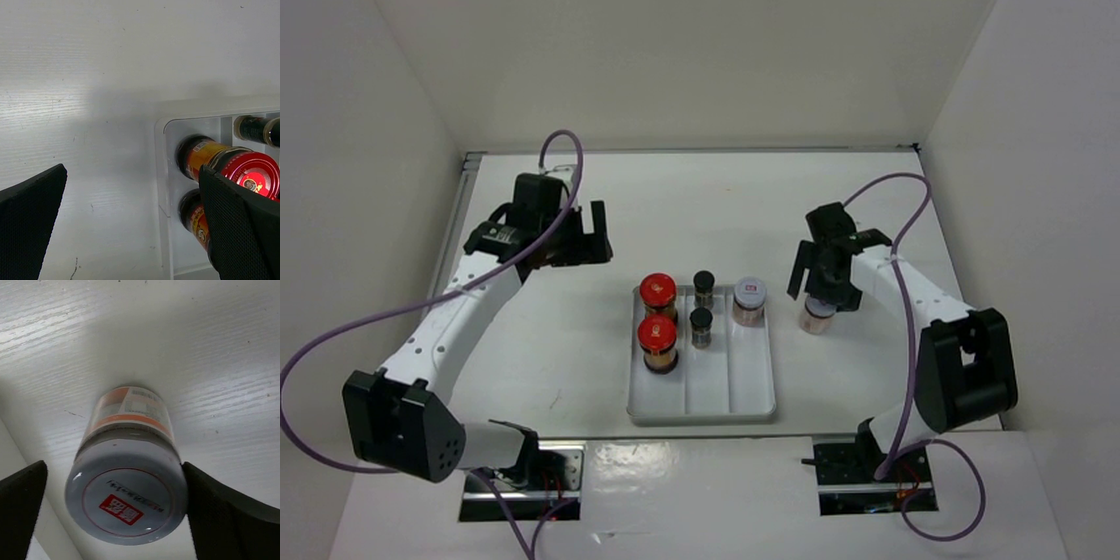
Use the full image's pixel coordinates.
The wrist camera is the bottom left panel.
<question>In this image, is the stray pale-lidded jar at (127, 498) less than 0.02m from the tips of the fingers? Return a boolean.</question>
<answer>false</answer>
